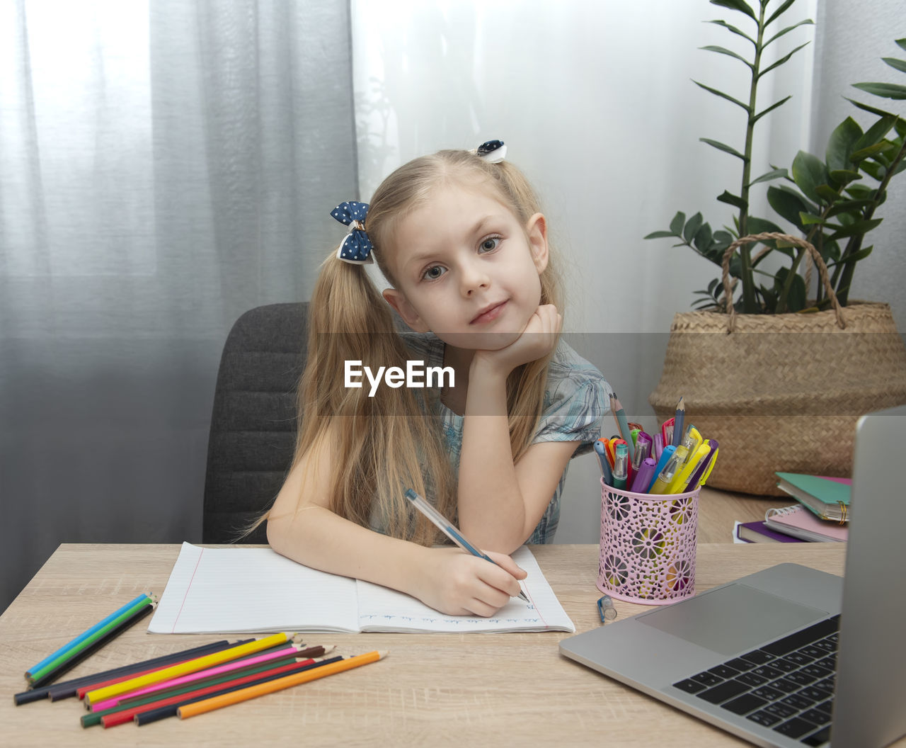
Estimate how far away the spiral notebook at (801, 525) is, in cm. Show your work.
Opposite edges: (766, 511), (847, 538)
Physical span across the line of sight ≈ 10.9 cm
Span in the image = √((847 − 766)² + (538 − 511)²) = 85 px
Focal length ≈ 780 px
Distance from the camera = focal length × physical span ÷ span in the image = 780 × 10.9 ÷ 85 = 100.0 cm
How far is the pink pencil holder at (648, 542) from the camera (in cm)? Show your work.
Opposite edges: (648, 493), (648, 604)
Physical span across the line of sight ≈ 10.0 cm
Span in the image = 604 − 493 = 111 px
Distance from the camera = focal length × physical span ÷ span in the image = 780 × 10.0 ÷ 111 = 70.3 cm
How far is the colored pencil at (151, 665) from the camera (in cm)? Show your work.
Opposite edges: (52, 700), (240, 639)
Physical span across the line of sight ≈ 14.1 cm
Span in the image = √((240 − 52)² + (700 − 639)²) = 198 px
Distance from the camera = focal length × physical span ÷ span in the image = 780 × 14.1 ÷ 198 = 55.5 cm
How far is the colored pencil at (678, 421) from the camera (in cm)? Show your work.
Opposite edges: (682, 397), (676, 446)
Physical span across the line of sight ≈ 4.5 cm
Span in the image = √((682 − 676)² + (446 − 397)²) = 49 px
Distance from the camera = focal length × physical span ÷ span in the image = 780 × 4.5 ÷ 49 = 71.6 cm
